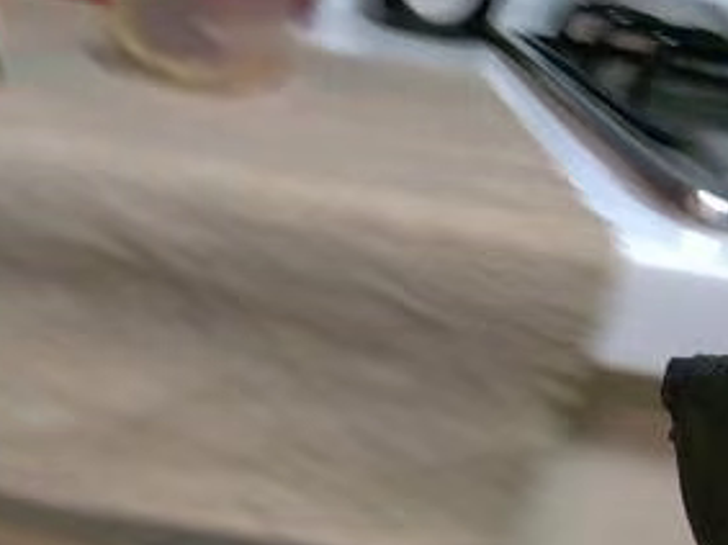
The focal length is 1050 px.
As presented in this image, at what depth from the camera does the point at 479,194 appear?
12.35 inches

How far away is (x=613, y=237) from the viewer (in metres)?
0.303

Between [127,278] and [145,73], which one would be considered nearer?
[127,278]

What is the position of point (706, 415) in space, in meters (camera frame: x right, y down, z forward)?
(0.031, 0.013, 0.100)

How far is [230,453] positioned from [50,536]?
0.080 m

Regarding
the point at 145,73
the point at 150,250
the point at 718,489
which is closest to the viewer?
the point at 718,489

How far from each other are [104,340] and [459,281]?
9.8cm

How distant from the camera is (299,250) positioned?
278 mm

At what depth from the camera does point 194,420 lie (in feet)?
0.950

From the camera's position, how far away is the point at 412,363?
0.944 feet

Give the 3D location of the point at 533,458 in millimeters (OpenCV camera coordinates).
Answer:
(46, 52, 299)

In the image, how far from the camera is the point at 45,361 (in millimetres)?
282

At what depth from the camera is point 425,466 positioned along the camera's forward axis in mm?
298

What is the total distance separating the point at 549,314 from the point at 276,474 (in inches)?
3.47

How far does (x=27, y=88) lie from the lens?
0.333 meters

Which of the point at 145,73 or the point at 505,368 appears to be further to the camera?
the point at 145,73

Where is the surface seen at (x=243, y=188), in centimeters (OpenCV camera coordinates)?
(-3.4, -2.3, 28.5)

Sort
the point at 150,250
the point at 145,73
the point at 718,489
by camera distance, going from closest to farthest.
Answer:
the point at 718,489
the point at 150,250
the point at 145,73

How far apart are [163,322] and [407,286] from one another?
2.63 inches

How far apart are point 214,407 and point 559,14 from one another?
54.8 cm

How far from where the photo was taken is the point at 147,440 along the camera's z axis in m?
0.290

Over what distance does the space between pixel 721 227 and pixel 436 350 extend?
116 millimetres
